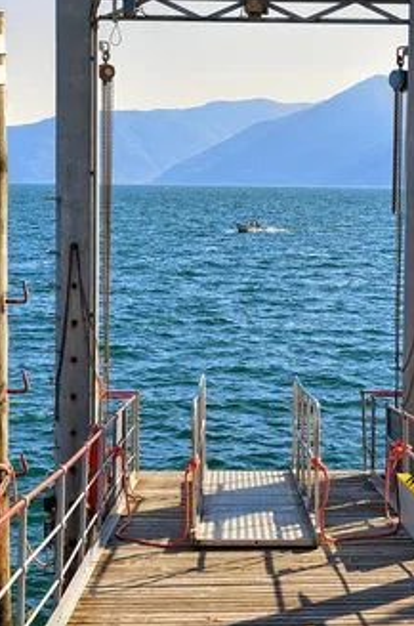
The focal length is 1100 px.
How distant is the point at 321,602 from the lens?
374 inches

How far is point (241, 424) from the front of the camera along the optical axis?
1007 inches

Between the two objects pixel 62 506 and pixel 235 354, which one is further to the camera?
pixel 235 354

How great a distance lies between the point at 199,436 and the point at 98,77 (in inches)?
171

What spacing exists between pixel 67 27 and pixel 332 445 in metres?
13.8

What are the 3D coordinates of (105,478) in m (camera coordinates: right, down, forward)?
(-1.11, 1.81, 12.28)

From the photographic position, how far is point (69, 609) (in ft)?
30.3

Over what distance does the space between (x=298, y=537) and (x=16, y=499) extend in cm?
297

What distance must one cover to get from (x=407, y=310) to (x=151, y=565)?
165 inches

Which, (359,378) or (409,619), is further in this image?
(359,378)

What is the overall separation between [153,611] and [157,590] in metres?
0.57

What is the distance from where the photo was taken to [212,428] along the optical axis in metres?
25.2

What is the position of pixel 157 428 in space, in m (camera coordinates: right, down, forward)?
(-1.11, 2.58, 25.00)

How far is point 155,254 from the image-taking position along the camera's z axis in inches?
3073

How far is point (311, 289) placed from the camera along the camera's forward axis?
182ft

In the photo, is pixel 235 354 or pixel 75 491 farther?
pixel 235 354

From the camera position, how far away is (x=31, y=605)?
14707mm

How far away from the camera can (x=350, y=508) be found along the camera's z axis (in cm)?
1266

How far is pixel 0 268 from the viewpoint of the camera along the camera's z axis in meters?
9.80

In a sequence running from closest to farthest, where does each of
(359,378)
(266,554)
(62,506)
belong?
(62,506) → (266,554) → (359,378)

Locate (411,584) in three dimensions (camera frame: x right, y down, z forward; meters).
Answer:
(1.83, 2.42, 9.94)

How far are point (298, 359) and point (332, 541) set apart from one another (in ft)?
76.3

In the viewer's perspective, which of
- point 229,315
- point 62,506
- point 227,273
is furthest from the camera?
point 227,273
